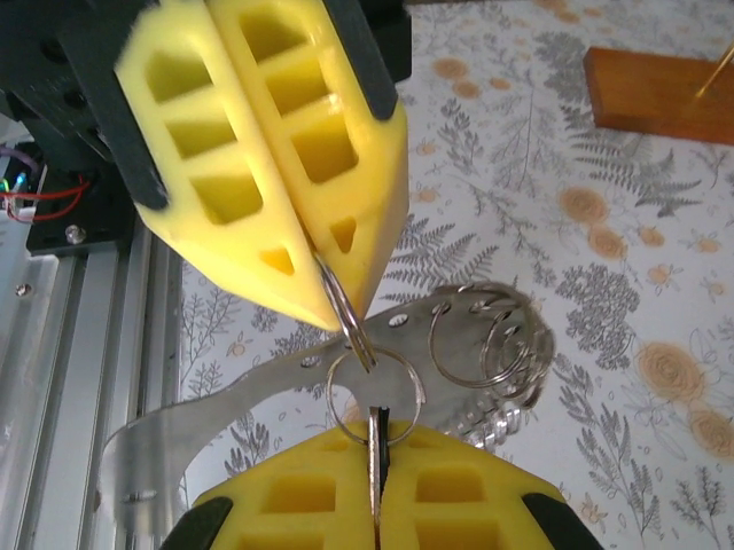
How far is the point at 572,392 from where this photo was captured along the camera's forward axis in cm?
27.8

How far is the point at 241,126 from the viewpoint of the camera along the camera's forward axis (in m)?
0.077

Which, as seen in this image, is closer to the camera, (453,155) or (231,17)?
(231,17)

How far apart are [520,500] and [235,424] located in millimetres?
229

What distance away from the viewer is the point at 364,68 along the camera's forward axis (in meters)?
0.080

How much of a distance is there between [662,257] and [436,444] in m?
0.341

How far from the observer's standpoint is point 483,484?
6.7 centimetres

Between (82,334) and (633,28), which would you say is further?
(633,28)

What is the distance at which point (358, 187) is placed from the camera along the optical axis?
80 mm

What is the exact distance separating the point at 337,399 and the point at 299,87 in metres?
0.218

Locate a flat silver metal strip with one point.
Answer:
[218, 401]

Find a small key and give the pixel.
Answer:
[375, 423]

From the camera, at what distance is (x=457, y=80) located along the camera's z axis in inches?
18.36

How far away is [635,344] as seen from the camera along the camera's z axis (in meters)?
0.298

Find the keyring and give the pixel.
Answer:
[344,315]

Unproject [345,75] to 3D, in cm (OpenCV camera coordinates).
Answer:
(-0.4, -3.6, 8.0)

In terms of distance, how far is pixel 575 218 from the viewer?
0.361 metres

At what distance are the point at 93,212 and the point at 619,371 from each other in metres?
0.387

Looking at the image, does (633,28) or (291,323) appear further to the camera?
(633,28)

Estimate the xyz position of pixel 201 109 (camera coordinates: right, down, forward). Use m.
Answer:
(-0.029, -0.029, 0.077)
